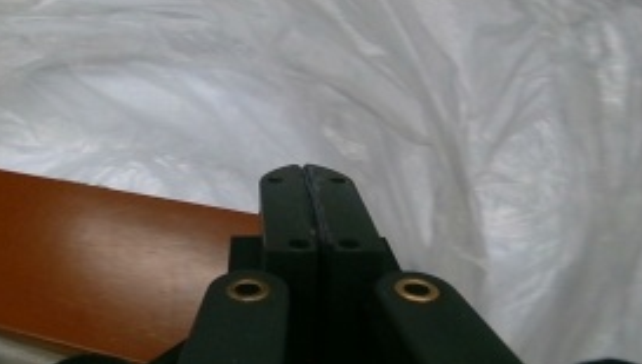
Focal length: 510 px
distance the box seen at <17, 250> to the spot at <1, 275> = 8 mm.
distance from the spot at <179, 19> to the spot at <495, 294> = 195 mm.
the spot at <198, 92> observed depth = 254 mm.
viewer distance to the spot at <74, 69> = 260 mm.
farther one between the spot at <495, 294> and the box seen at <17, 250> = The spot at <495, 294>.
the spot at <229, 144> camera depth = 231 mm.
depth of the spot at <179, 19> = 257 mm.
the spot at <1, 275> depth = 121 mm.
